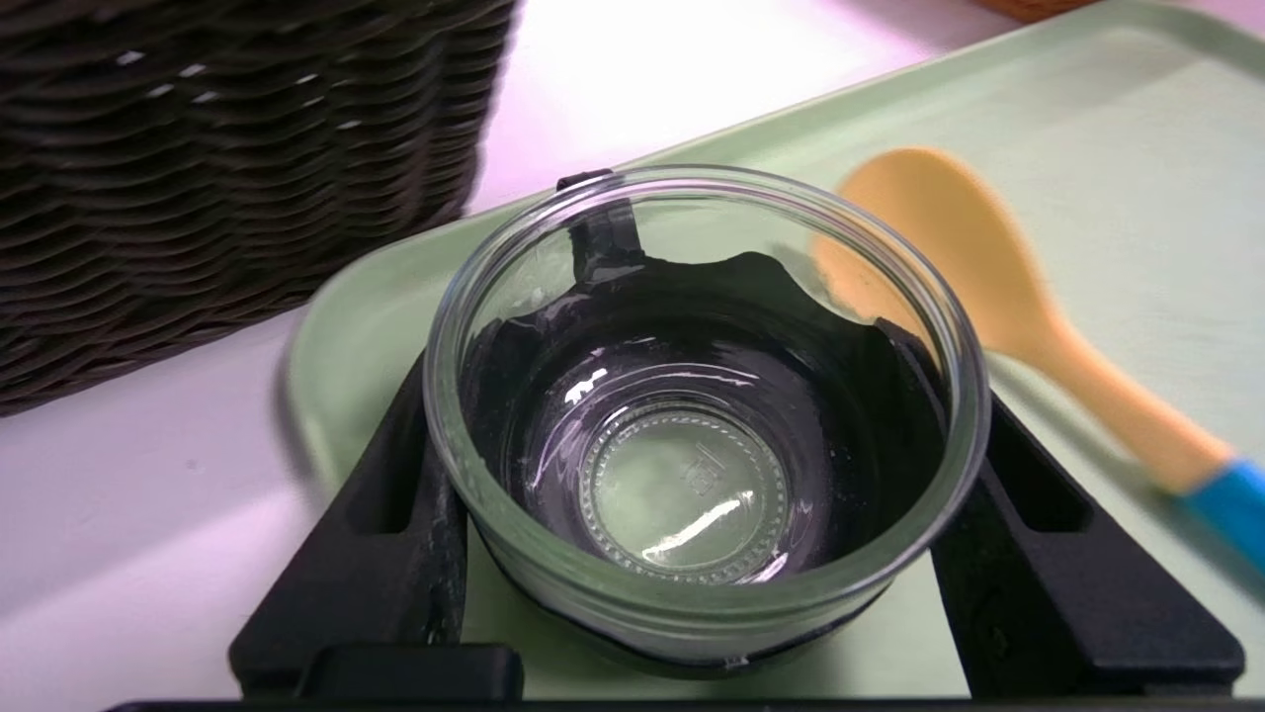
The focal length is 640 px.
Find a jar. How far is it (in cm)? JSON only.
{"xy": [709, 599], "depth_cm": 7.2}
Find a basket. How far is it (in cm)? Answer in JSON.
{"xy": [239, 136], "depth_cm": 10.5}
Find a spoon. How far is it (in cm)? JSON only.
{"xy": [920, 191], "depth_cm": 15.8}
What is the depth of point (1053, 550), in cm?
7.2
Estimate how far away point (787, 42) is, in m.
0.269
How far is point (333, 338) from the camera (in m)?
0.149
